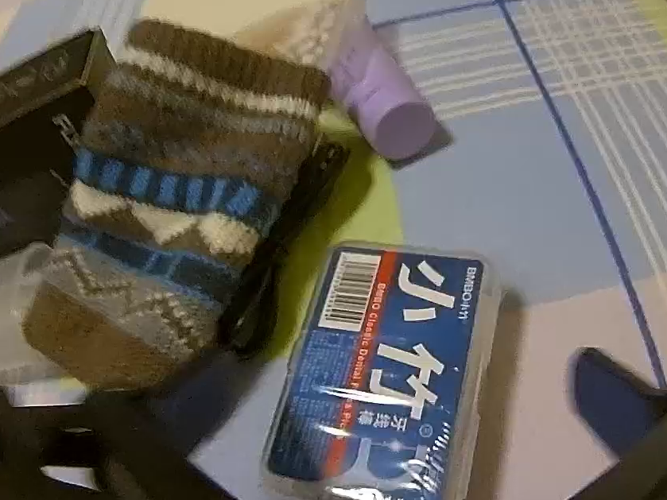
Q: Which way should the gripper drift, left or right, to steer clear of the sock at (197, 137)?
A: right
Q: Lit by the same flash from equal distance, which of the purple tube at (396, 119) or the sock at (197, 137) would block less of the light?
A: the purple tube
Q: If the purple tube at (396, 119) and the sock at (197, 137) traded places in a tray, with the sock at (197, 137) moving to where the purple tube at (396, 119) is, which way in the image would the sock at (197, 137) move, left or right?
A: right
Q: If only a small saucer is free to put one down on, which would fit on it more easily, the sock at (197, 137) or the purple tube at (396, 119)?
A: the purple tube
